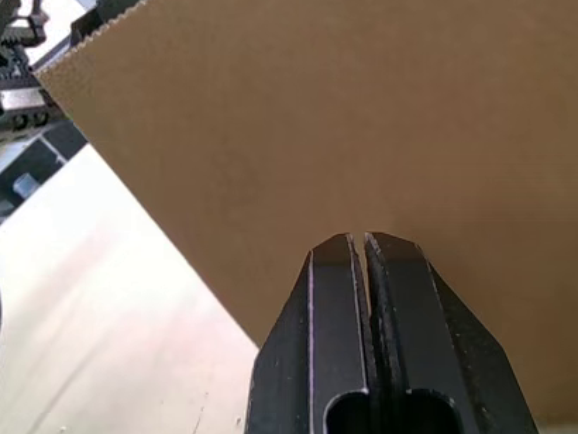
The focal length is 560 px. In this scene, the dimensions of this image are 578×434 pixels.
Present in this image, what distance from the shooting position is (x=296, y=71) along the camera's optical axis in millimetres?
95

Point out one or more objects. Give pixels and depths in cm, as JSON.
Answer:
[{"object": "paper bag", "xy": [492, 83], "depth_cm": 8.2}]

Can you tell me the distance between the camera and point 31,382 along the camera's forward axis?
0.321m

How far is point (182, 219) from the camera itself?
0.121 m

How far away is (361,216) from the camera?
0.099 meters

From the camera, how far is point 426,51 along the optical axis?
0.274 feet

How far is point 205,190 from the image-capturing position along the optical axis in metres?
0.114

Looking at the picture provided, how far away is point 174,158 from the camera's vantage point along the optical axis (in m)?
0.111

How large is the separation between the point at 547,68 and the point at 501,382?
1.86 inches

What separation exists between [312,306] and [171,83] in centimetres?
5.2

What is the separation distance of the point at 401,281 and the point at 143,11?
63 millimetres

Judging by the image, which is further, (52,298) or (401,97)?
(52,298)

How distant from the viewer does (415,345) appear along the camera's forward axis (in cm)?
6.6

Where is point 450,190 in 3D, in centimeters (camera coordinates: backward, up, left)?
(-9.2, 0.4, -2.7)

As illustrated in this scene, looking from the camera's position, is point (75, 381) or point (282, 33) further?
point (75, 381)

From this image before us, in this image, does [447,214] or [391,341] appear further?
[447,214]

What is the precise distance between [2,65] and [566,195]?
0.211 metres

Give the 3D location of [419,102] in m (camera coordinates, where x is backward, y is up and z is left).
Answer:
(-0.089, 0.019, -0.021)
